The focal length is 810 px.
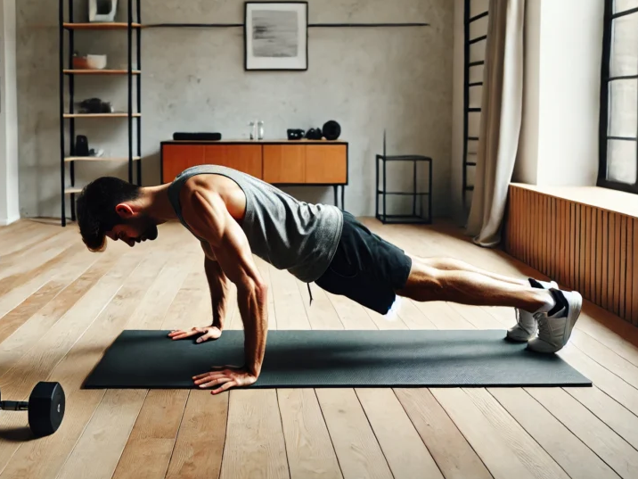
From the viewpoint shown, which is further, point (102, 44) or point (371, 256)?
point (102, 44)

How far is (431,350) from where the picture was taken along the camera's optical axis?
316cm

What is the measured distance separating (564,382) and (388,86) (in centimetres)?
506

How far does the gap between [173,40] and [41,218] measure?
2026mm

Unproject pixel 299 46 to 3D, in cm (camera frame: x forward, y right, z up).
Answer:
(736, -17, 175)

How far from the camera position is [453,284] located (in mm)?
2831

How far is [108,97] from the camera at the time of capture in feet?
24.1

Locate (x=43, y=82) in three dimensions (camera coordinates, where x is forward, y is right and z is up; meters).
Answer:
(7.27, -2.50, 1.42)

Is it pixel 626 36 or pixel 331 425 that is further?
pixel 626 36

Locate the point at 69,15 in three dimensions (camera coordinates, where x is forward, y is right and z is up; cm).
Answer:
(720, -223, 201)

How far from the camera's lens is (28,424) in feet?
7.57

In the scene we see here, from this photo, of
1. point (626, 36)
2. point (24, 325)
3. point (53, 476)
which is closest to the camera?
point (53, 476)

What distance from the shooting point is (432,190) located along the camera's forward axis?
7656 mm

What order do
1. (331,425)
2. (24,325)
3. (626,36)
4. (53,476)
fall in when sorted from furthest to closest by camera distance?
(626,36) > (24,325) > (331,425) > (53,476)

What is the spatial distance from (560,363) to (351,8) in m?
5.10

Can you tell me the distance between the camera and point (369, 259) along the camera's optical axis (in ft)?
9.17

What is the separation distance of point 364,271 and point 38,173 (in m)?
5.42

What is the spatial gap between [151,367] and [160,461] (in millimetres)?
814

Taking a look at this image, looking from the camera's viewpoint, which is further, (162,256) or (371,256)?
(162,256)

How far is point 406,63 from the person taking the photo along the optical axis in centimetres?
744

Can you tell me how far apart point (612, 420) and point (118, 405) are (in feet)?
4.93

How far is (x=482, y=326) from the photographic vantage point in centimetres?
359

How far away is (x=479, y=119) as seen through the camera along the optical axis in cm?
651
